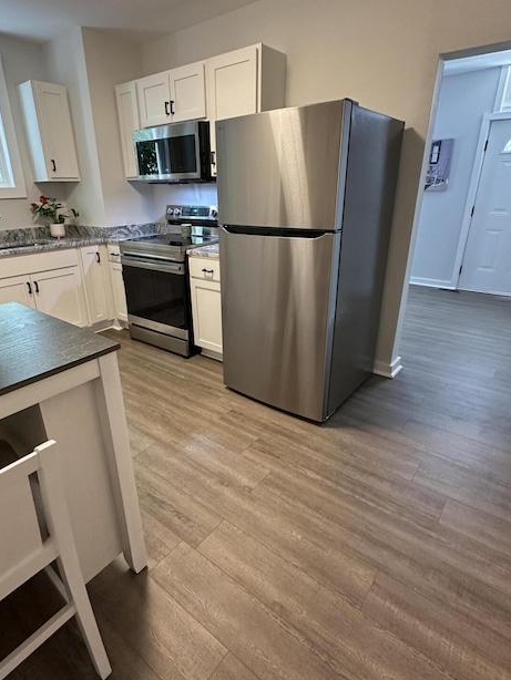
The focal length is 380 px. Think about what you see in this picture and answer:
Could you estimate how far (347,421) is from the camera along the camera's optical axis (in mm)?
2328

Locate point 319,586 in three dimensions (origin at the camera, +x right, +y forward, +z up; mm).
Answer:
(222, 1396, -881)

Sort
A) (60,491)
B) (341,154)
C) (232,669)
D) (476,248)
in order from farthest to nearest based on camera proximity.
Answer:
(476,248)
(341,154)
(232,669)
(60,491)

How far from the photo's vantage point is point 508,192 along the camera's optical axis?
178 inches

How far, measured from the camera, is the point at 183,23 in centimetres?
294

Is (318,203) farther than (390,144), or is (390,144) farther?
(390,144)

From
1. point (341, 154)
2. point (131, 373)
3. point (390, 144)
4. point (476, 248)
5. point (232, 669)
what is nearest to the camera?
point (232, 669)

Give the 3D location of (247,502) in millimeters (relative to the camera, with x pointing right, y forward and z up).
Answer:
(-45, 1733, -734)

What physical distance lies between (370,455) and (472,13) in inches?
92.7

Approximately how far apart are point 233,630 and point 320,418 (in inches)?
47.3

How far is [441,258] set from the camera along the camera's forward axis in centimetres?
507

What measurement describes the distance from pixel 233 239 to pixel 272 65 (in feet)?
4.32

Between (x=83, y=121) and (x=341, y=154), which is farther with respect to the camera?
(x=83, y=121)

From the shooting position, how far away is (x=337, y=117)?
1.67 m

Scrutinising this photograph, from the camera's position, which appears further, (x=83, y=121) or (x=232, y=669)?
(x=83, y=121)

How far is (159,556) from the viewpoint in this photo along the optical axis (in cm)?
146

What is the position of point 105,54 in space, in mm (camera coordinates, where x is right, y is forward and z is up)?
(-1313, 3119, 2489)

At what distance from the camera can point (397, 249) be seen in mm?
2517

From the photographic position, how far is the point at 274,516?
1668mm

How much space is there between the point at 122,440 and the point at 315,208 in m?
1.38

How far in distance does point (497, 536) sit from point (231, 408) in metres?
1.44

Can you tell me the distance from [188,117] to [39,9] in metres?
1.27

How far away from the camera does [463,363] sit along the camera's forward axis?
121 inches
